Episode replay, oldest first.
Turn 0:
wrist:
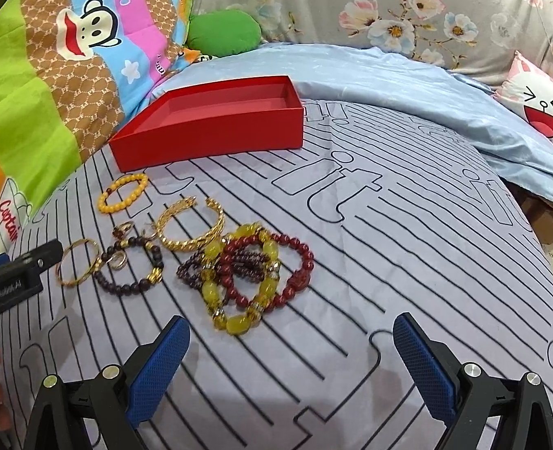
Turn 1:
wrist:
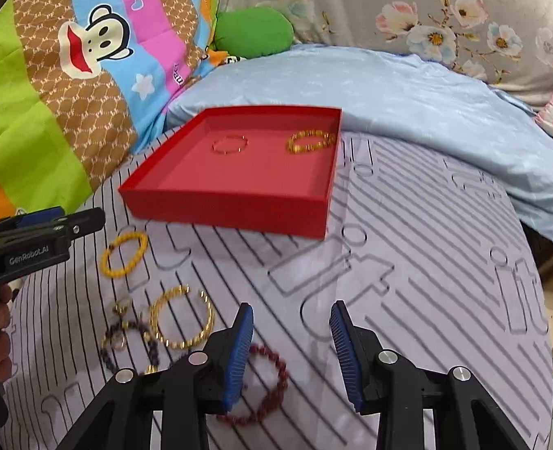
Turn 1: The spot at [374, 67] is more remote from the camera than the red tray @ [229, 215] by 0.442m.
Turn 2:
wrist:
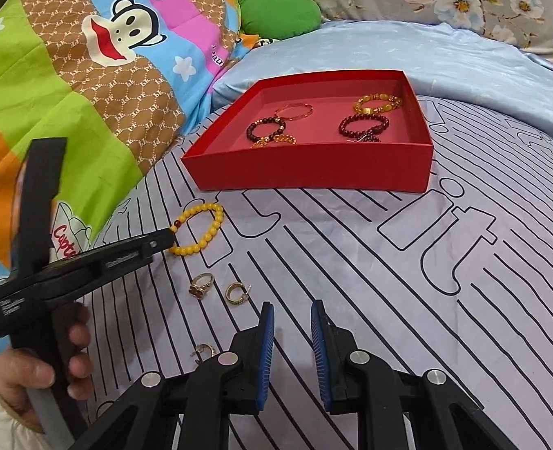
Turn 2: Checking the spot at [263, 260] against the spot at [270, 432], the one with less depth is the spot at [270, 432].
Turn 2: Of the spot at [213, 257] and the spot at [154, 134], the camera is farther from the spot at [154, 134].
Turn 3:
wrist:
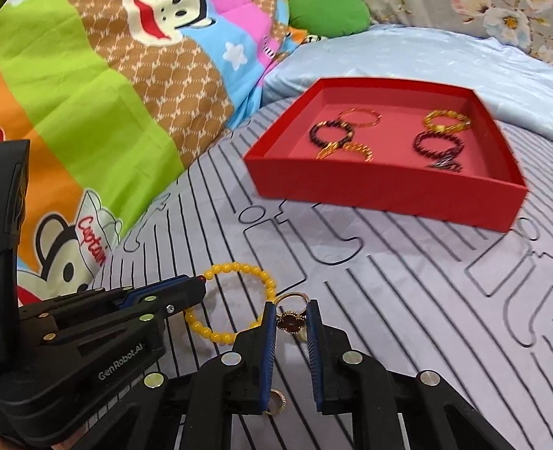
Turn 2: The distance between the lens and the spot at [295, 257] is 0.191m.
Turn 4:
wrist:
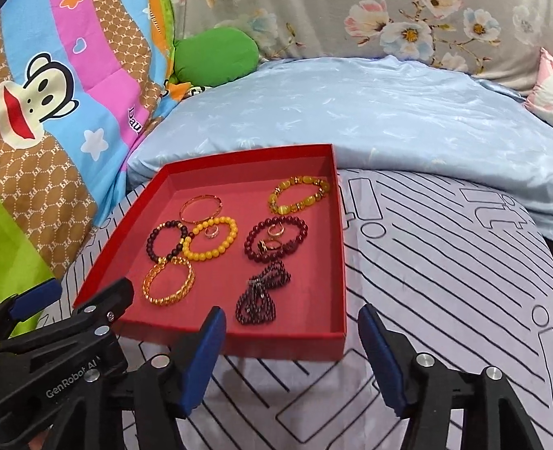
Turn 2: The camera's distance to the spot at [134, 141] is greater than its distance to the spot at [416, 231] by 0.180m.
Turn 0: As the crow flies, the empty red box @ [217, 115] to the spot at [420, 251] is 0.232m.
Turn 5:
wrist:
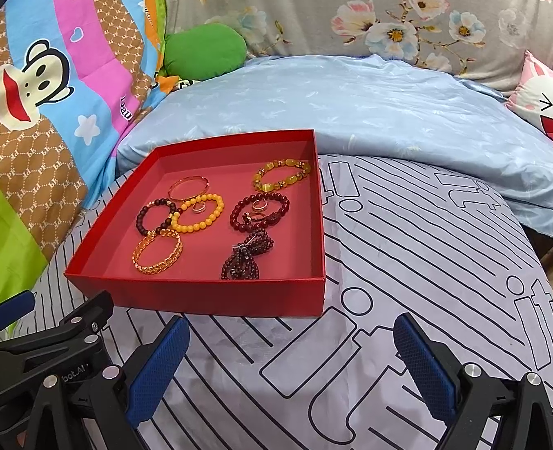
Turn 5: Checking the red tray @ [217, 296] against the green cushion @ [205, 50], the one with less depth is the red tray.
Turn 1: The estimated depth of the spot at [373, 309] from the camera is 0.183m.
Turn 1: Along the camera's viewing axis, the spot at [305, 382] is 0.150m out.
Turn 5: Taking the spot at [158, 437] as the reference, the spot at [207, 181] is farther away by 0.216m.
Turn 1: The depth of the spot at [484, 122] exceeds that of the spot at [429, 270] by 0.208m.
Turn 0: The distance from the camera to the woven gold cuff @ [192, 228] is 0.202m.
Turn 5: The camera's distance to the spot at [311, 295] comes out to 0.155m.
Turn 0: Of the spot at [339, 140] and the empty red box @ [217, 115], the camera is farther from the spot at [339, 140].
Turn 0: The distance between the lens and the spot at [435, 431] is 0.079m.
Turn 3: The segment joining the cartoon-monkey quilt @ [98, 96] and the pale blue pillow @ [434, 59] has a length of 0.637m.
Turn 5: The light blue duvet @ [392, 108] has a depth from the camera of 0.420m.
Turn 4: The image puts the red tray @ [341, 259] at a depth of 0.173m.
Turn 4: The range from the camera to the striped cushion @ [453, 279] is 0.182m.
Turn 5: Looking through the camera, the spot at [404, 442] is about 0.100m away.
